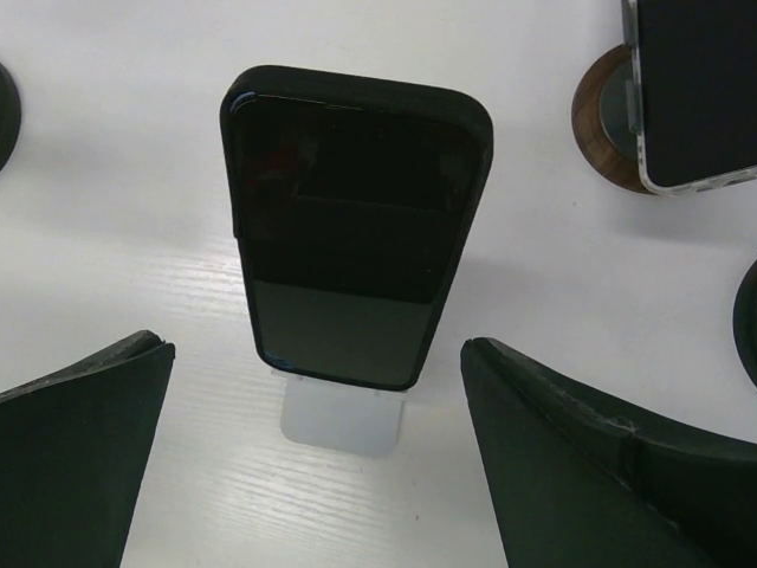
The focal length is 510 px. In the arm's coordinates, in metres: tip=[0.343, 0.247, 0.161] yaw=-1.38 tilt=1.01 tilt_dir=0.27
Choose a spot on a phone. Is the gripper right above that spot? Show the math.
Phone: at (358, 154)
Where the gripper would land: (335, 345)
Gap right in the picture ~ 0.014 m
Gap up in the picture ~ 0.051 m
Picture right, in the arm's axes = (cos(yaw), sin(yaw)) = (cos(-1.38), sin(-1.38)) = (0.190, -0.982)
Picture up, in the arm's axes = (-sin(yaw), cos(yaw)) = (0.982, 0.190)
Move = gap right * picture right + gap up * picture up = 0.014 * (0.190, -0.982) + 0.051 * (0.982, 0.190) = (0.053, -0.004) m
New position = tip + move = (0.343, 0.247) + (0.053, -0.004) = (0.396, 0.243) m
Length of the move = sqrt(0.053**2 + (-0.004)**2) = 0.053 m
Lined up (within 0.02 m)? 0.053 >= 0.02, so no
